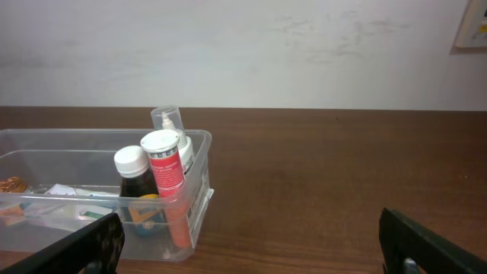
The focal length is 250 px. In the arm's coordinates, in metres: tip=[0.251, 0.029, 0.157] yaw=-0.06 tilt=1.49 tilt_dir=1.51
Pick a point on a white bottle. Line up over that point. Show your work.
White bottle: pixel (185, 145)
Going straight down, the gripper lands: below the picture
Error right in the picture ≈ -0.069 m
Error up in the picture ≈ 0.180 m
Picture right, in the arm's axes = (cos(yaw), sin(yaw)) = (cos(-0.06), sin(-0.06)) = (0.998, -0.060)
Picture up, in the arm's axes = (-sin(yaw), cos(yaw)) = (0.060, 0.998)
Move = error right × picture right + error up × picture up = -0.069 × (0.998, -0.060) + 0.180 × (0.060, 0.998) = (-0.058, 0.184) m
Target = tip + move = (0.251, 0.029) + (-0.058, 0.184) = (0.193, 0.213) m
Length of the move = √((-0.058)² + 0.184²) = 0.193 m
Lined up already (within 0.02 m)? 0.193 ≥ 0.02, so no
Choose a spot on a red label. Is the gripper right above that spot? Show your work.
Red label: pixel (166, 166)
Going straight down, the gripper lands: below the picture
Error right in the picture ≈ -0.072 m
Error up in the picture ≈ 0.119 m
Picture right, in the arm's axes = (cos(yaw), sin(yaw)) = (cos(-0.06), sin(-0.06)) = (0.998, -0.060)
Picture up, in the arm's axes = (-sin(yaw), cos(yaw)) = (0.060, 0.998)
Move = error right × picture right + error up × picture up = -0.072 × (0.998, -0.060) + 0.119 × (0.060, 0.998) = (-0.065, 0.123) m
Target = tip + move = (0.251, 0.029) + (-0.065, 0.123) = (0.186, 0.152) m
Length of the move = √((-0.065)² + 0.123²) = 0.139 m
Lined up (within 0.02 m)? 0.139 ≥ 0.02, so no
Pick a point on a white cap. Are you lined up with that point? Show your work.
White cap: pixel (131, 160)
Going straight down, the gripper lands: below the picture
Error right in the picture ≈ -0.116 m
Error up in the picture ≈ 0.140 m
Picture right, in the arm's axes = (cos(yaw), sin(yaw)) = (cos(-0.06), sin(-0.06)) = (0.998, -0.060)
Picture up, in the arm's axes = (-sin(yaw), cos(yaw)) = (0.060, 0.998)
Move = error right × picture right + error up × picture up = -0.116 × (0.998, -0.060) + 0.140 × (0.060, 0.998) = (-0.107, 0.147) m
Target = tip + move = (0.251, 0.029) + (-0.107, 0.147) = (0.144, 0.176) m
Length of the move = √((-0.107)² + 0.147²) = 0.182 m
Lined up (within 0.02 m)? 0.182 ≥ 0.02, so no
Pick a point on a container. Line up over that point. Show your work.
Container: pixel (49, 156)
Going straight down, the gripper lands: below the picture
Error right in the picture ≈ -0.299 m
Error up in the picture ≈ 0.244 m
Picture right, in the arm's axes = (cos(yaw), sin(yaw)) = (cos(-0.06), sin(-0.06)) = (0.998, -0.060)
Picture up, in the arm's axes = (-sin(yaw), cos(yaw)) = (0.060, 0.998)
Move = error right × picture right + error up × picture up = -0.299 × (0.998, -0.060) + 0.244 × (0.060, 0.998) = (-0.284, 0.261) m
Target = tip + move = (0.251, 0.029) + (-0.284, 0.261) = (-0.033, 0.290) m
Length of the move = √((-0.284)² + 0.261²) = 0.386 m
Lined up already (within 0.02 m)? 0.386 ≥ 0.02, so no
